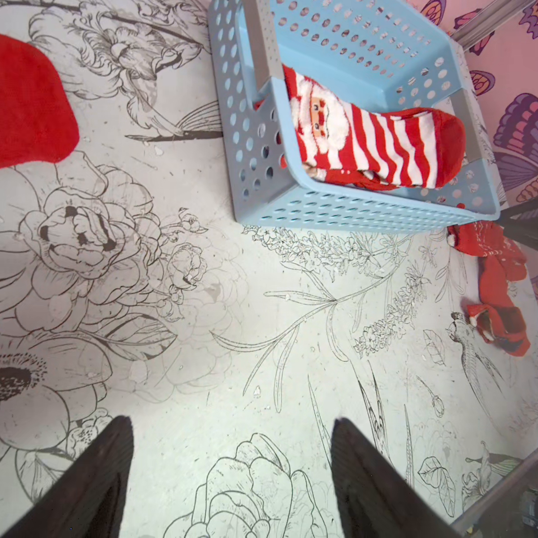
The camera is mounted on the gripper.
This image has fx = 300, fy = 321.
How far am I from the Santa-faced snowflake sock at pixel (x=378, y=152), measured at the fingertips?
(a) 616 mm
(b) 307 mm
b

Before approaching the basket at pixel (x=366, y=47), how far must I move horizontally and vertically to be lined up?
(a) 147 mm to the left, 137 mm down
(b) 147 mm to the left, 137 mm up
(c) 147 mm to the right, 137 mm up
(d) 147 mm to the right, 137 mm down
c

With 250 mm more along my pointing direction, would I still be short of the basket?
(a) Yes
(b) No
a

